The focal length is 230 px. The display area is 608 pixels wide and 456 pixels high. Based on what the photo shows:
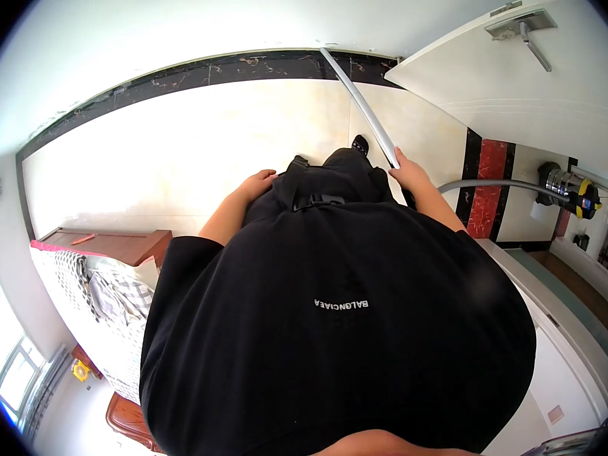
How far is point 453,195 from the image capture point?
129.1cm

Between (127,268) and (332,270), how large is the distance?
1257 millimetres

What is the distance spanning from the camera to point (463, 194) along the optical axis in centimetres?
128.3

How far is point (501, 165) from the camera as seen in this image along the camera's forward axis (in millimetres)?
1164

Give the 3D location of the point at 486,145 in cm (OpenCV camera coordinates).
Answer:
(122.1, -56.0, 113.7)

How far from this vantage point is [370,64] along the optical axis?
3.241 ft

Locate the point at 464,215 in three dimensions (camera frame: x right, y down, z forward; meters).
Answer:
(1.125, -0.087, 1.350)

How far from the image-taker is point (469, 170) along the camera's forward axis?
1.211 metres

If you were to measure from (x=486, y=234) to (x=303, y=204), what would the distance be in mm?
1755

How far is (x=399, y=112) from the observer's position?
3.518ft

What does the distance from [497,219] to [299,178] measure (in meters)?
1.754

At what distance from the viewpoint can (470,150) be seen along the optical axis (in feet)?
3.804

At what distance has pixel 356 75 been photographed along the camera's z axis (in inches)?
40.85

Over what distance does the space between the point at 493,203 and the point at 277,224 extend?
70.30 inches

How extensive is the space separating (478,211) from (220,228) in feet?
5.454

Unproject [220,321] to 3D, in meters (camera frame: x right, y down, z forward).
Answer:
(-0.079, 0.087, 0.195)

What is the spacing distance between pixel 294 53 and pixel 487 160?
1388mm

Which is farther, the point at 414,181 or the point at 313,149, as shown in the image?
the point at 313,149

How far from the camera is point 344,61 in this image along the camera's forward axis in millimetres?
999
